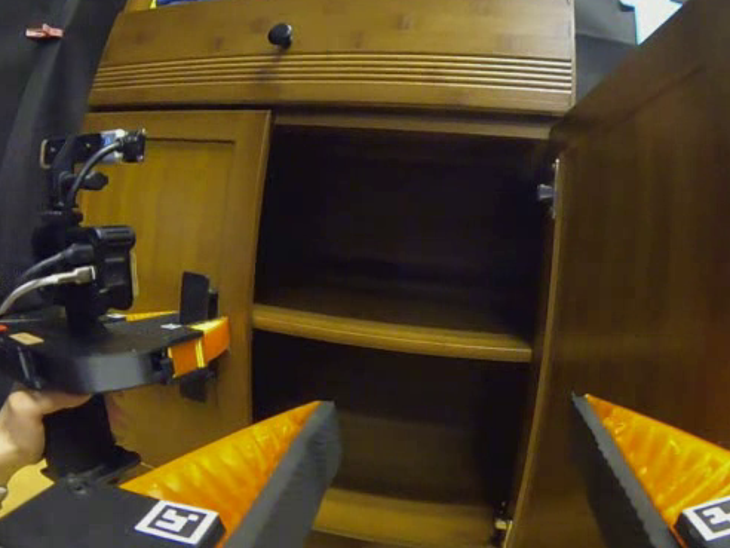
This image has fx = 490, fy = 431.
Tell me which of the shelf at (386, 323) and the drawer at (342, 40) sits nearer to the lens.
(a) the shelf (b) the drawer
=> (b)
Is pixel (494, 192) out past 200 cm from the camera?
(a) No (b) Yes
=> (a)
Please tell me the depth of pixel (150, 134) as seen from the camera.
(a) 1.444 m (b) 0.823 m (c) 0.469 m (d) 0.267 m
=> (c)
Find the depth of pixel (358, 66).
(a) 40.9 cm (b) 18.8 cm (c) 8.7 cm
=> (a)
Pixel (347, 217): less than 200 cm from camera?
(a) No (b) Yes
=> (b)
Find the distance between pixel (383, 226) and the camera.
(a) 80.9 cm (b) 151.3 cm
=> (a)
